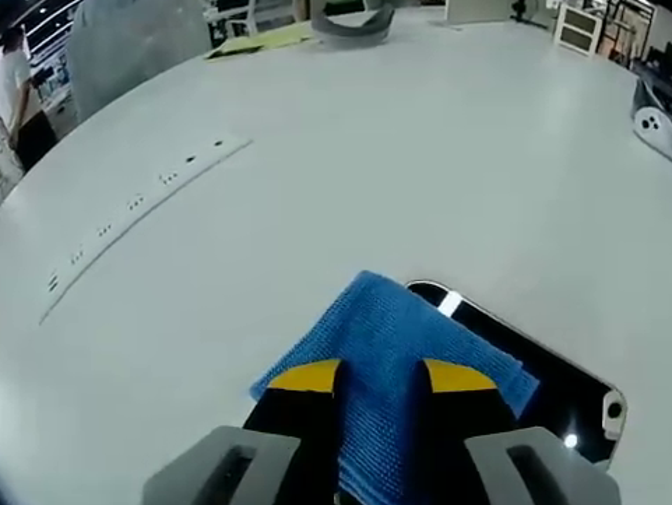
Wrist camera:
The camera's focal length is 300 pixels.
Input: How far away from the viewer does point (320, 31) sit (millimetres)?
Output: Roughly 470 mm.
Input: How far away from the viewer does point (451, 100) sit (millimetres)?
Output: Roughly 307 mm.
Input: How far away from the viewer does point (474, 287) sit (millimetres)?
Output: Roughly 159 mm.
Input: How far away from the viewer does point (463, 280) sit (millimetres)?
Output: Roughly 164 mm.
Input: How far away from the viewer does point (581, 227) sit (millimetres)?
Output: Roughly 174 mm.
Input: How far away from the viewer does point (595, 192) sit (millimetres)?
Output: Roughly 196 mm.
